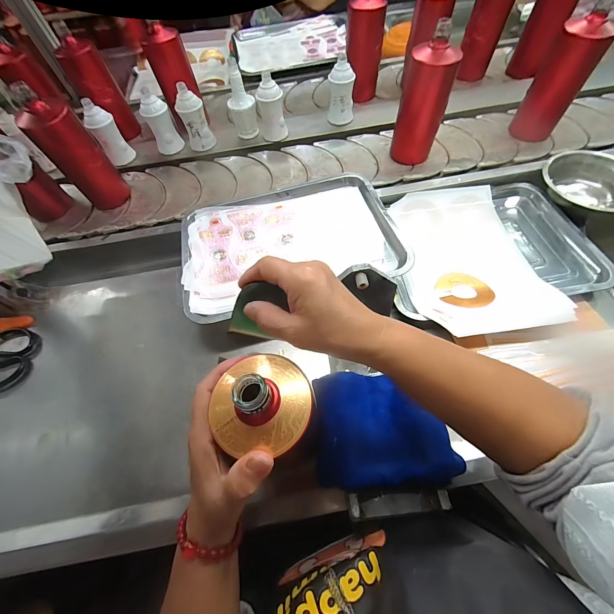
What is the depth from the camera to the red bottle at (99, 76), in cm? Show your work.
Opposite edges: (59, 22), (128, 141)
Actual size parallel to the image plane ≈ 31.9 cm
Size in pixels = sqrt((128 - 59)^2 + (141 - 22)^2) = 138 px
Focal length ≈ 290 px
Depth = focal length * actual size / size in pixels = 290 * 31.9 / 138 = 67.0 cm
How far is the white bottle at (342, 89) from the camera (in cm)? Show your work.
Opposite edges: (342, 53), (340, 126)
Actual size parallel to the image plane ≈ 16.3 cm
Size in pixels = sqrt((342 - 340)^2 + (126 - 53)^2) = 73 px
Depth = focal length * actual size / size in pixels = 290 * 16.3 / 73 = 64.8 cm
